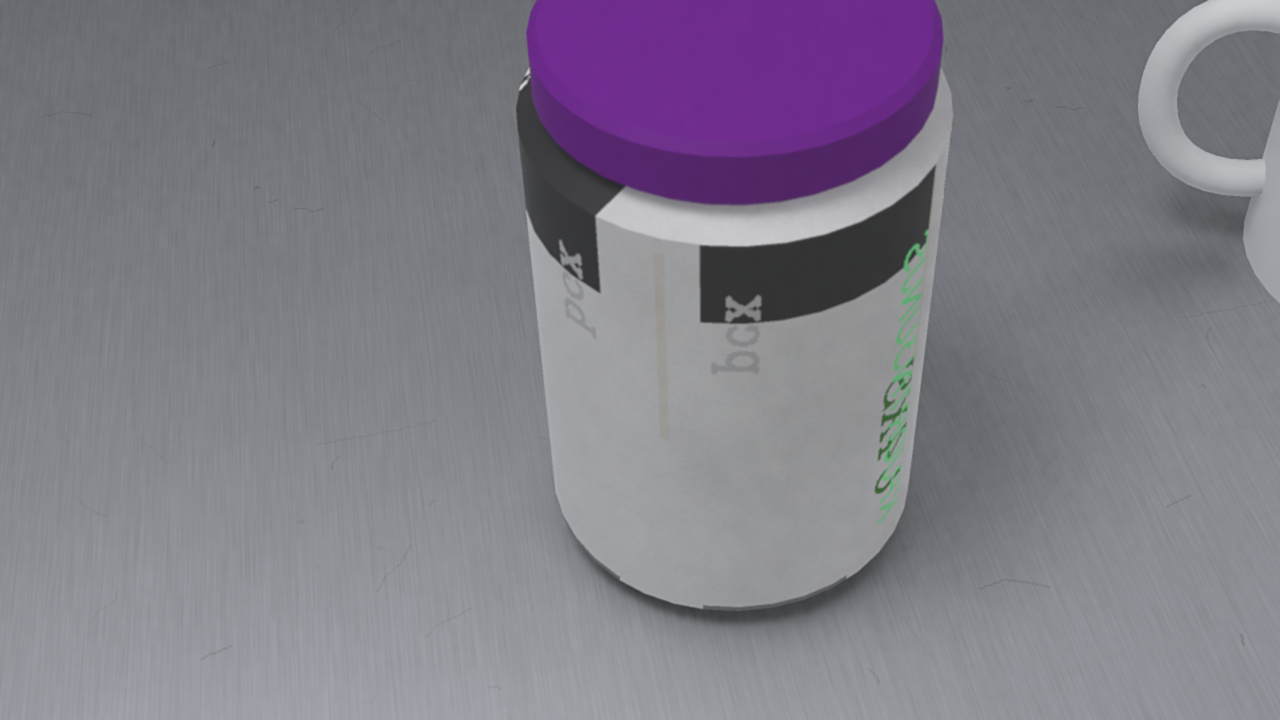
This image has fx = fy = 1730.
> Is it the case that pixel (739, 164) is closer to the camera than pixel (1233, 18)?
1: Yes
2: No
1
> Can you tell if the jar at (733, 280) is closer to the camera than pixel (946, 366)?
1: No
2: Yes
2
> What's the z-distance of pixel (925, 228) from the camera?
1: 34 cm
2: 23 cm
1
